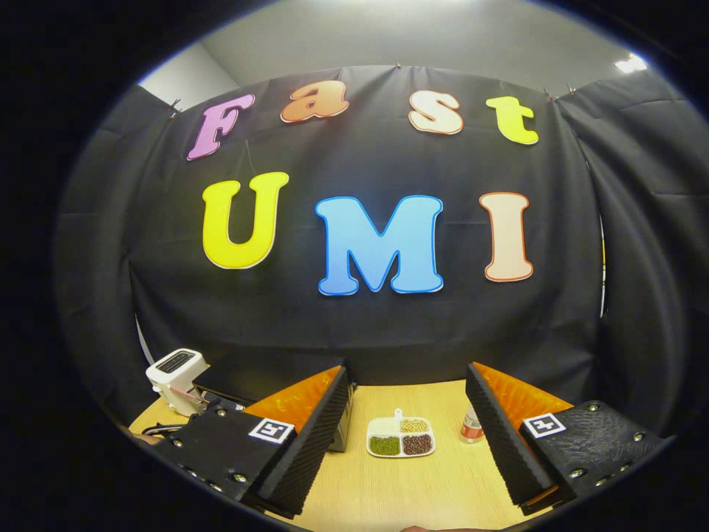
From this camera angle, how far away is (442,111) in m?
0.581

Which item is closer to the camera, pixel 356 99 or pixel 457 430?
pixel 457 430

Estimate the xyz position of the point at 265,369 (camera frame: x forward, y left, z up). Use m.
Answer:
(0.678, 0.316, -0.382)

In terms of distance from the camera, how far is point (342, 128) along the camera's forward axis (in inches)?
24.03

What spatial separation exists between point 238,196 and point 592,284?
1226mm

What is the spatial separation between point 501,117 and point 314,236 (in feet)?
2.584

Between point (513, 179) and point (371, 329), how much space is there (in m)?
0.670

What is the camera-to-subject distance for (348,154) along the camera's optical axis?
2.003 ft

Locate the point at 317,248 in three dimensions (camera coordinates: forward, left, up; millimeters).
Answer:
(634, 102, 53)

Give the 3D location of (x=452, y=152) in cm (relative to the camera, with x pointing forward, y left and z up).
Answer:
(57.6, -27.0, 38.6)

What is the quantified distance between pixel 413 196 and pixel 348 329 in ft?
1.488

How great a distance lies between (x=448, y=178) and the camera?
581mm

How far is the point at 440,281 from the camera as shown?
0.594 metres

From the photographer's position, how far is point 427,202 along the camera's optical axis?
589 millimetres

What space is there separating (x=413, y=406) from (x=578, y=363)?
641 mm

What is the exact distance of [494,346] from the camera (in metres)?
0.586

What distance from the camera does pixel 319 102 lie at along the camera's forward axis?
62.1cm

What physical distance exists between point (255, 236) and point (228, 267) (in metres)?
0.138

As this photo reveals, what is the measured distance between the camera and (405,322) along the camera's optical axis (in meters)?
0.618
